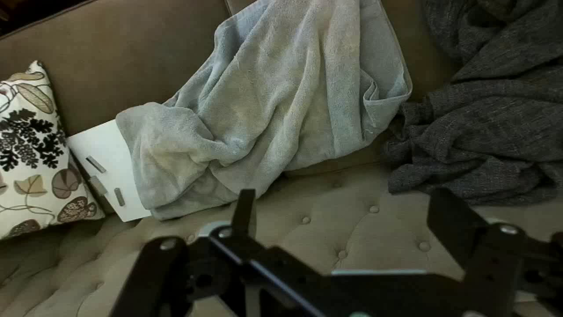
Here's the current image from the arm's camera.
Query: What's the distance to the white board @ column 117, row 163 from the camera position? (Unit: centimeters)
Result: 91.9 cm
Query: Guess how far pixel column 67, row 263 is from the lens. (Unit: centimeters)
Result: 94.9 cm
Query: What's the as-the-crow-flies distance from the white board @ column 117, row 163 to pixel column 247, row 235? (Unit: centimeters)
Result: 92.5 cm
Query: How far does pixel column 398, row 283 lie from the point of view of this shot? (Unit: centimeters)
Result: 9.2 cm
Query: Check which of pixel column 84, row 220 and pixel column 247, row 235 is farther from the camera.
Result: pixel column 84, row 220
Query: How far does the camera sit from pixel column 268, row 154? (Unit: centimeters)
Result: 79.1 cm
